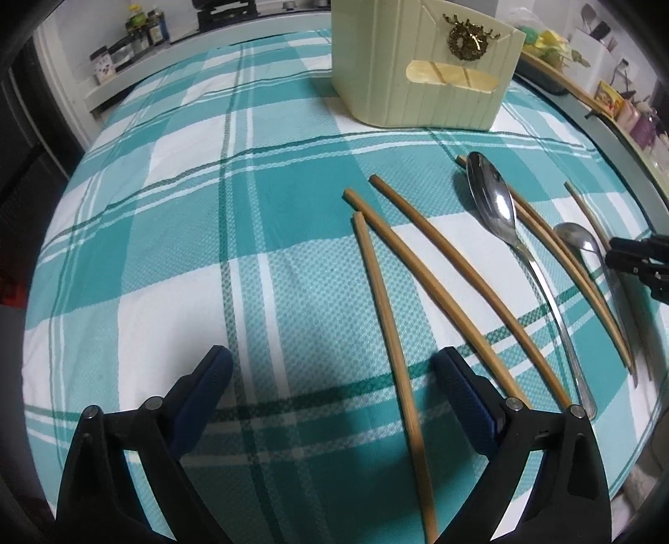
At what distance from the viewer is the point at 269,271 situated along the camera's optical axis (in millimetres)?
130

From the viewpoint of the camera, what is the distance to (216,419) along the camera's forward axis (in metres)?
0.097

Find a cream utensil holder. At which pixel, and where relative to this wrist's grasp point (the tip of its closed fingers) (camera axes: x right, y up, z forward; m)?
(422, 70), offset (0.069, 0.190, 0.009)

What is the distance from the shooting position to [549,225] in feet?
0.463

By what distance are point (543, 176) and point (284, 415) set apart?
287 millimetres

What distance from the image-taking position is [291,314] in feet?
0.392

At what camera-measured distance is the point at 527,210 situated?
0.496 feet

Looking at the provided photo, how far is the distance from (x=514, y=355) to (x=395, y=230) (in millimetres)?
97

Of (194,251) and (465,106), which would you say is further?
(465,106)

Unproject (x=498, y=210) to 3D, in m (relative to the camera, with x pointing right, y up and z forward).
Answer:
(0.104, 0.042, 0.134)

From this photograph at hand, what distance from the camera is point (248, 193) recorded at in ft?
0.505

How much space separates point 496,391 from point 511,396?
0.044 metres

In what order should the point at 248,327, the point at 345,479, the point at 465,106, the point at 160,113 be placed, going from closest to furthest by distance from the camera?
the point at 345,479 → the point at 248,327 → the point at 465,106 → the point at 160,113

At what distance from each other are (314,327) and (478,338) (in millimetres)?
81

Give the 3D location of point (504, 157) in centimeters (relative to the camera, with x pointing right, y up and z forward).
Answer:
(15.8, 11.0, 18.0)

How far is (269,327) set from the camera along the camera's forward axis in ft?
0.383

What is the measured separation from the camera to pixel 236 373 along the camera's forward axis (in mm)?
107

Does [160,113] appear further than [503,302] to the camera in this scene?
Yes
